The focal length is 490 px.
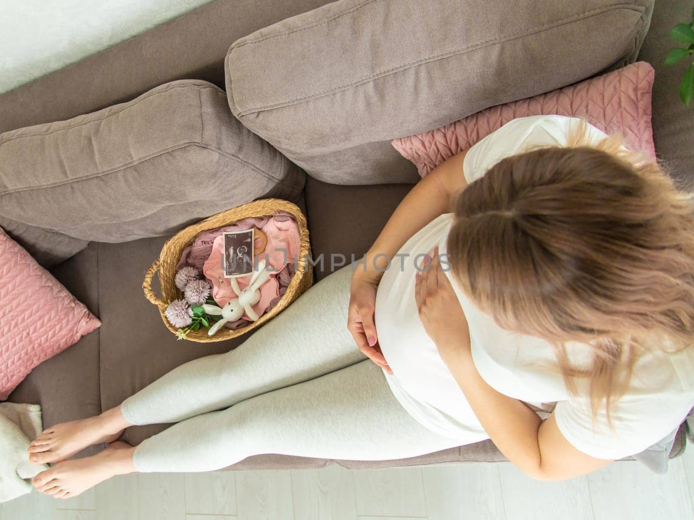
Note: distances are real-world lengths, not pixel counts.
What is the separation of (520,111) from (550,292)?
0.54 m

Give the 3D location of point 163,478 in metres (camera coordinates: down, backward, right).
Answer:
(0.82, -1.79, -0.69)

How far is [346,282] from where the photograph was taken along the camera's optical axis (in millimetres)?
1105

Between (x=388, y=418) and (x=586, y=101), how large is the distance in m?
0.73

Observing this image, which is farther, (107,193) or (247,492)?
(247,492)

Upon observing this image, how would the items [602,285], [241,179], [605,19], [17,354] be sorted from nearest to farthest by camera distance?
[602,285]
[605,19]
[241,179]
[17,354]

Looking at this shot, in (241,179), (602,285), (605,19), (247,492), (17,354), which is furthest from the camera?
(247,492)

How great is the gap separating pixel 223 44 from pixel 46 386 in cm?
122

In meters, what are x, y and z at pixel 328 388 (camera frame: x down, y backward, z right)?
(0.29, -1.10, -0.04)

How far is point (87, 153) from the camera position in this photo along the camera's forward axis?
1202 millimetres

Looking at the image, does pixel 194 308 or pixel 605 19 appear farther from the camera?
pixel 194 308

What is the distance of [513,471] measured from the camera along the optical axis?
1526 mm

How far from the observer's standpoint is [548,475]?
2.70ft

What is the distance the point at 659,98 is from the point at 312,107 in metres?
0.69

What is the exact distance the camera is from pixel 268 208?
1361 millimetres

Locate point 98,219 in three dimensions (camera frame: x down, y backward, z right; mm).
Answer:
(-113, -1332, -692)

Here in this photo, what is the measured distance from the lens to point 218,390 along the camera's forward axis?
1.26 meters

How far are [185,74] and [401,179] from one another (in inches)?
24.9

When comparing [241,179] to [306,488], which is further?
[306,488]

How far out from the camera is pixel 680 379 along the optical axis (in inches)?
24.4

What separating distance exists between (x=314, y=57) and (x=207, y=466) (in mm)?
1032

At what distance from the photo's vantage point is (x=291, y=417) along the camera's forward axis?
43.8 inches

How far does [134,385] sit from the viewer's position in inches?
58.4
